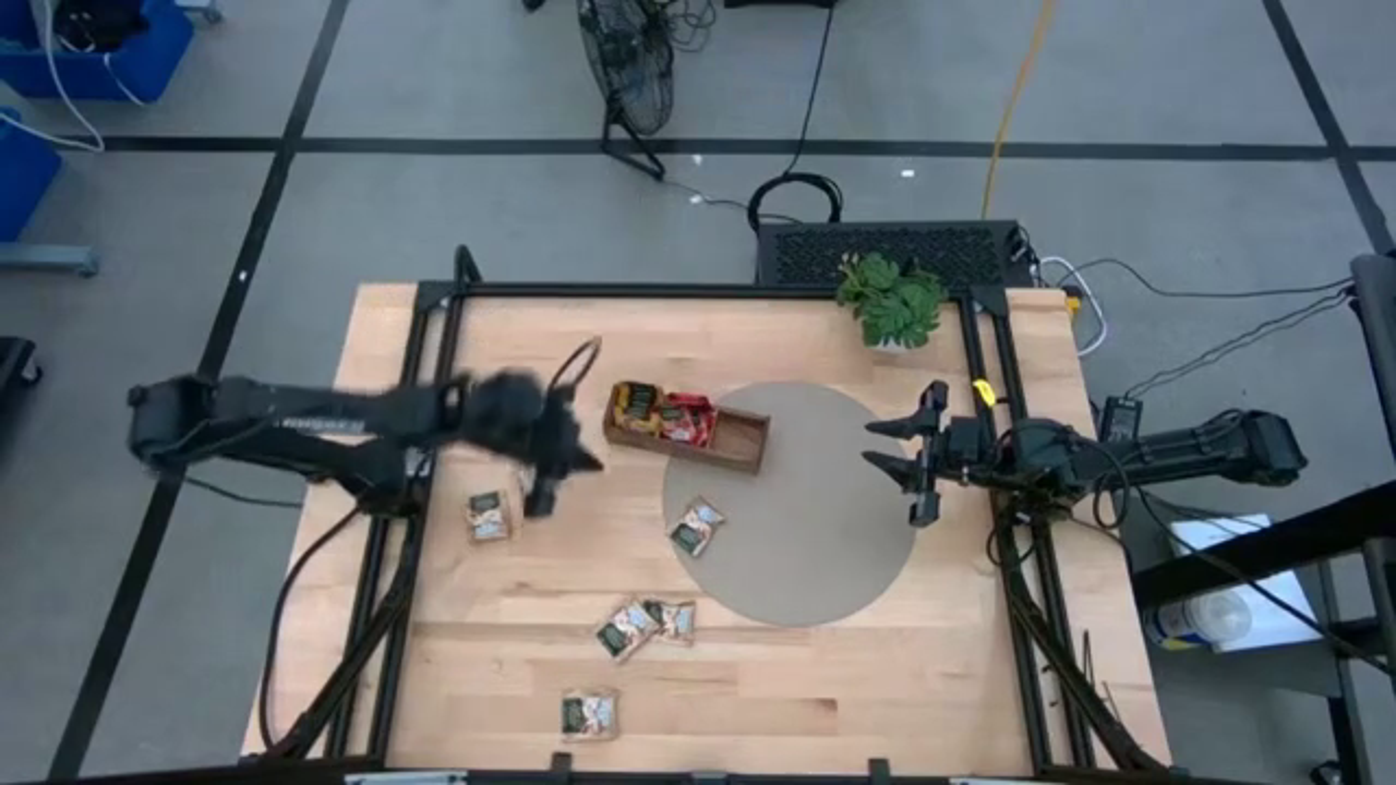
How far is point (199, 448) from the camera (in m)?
0.70
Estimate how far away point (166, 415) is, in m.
0.70
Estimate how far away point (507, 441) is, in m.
0.85
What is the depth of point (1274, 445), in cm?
81.9
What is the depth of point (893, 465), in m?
0.84
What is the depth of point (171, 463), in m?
0.71
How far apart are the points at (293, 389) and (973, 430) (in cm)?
74.3
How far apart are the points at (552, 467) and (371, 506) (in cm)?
26.6
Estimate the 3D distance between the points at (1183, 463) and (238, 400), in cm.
104.1
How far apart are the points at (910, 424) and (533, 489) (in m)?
0.47
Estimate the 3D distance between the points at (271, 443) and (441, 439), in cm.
19.8
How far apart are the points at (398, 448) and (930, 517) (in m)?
0.69
